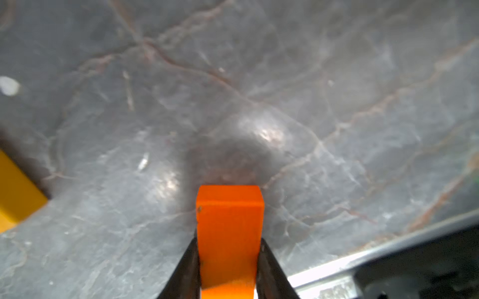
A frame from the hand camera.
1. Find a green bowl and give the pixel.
There isn't a green bowl in this view.
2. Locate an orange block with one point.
(229, 220)
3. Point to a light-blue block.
This image doesn't seem to have a light-blue block in it.
